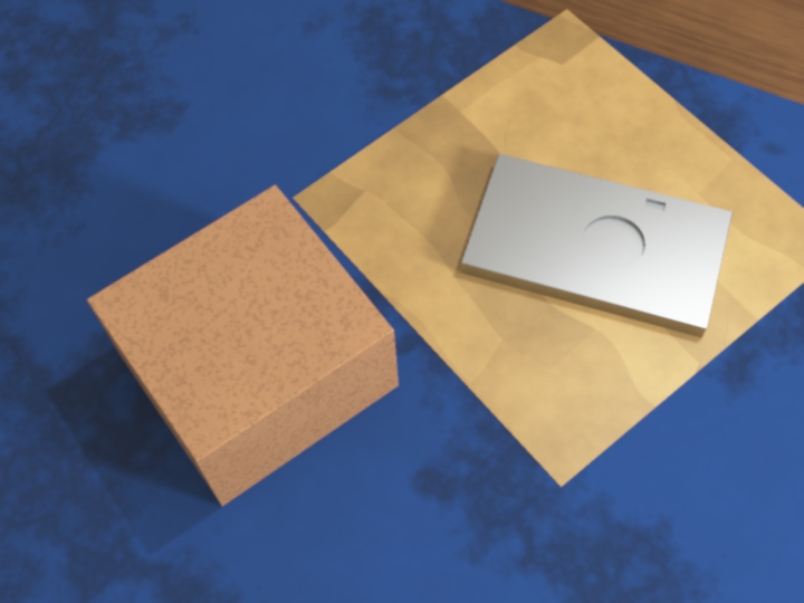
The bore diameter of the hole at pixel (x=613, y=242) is 5 cm.
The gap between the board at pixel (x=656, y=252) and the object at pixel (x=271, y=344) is 10 cm.
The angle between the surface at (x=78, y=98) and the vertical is 90 deg.
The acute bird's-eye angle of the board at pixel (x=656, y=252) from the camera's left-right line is 18 deg.
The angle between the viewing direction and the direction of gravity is 27 deg.
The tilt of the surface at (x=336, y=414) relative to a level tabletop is 90 deg.
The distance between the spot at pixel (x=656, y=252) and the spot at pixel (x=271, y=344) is 32 cm.
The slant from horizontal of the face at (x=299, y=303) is 0 deg.
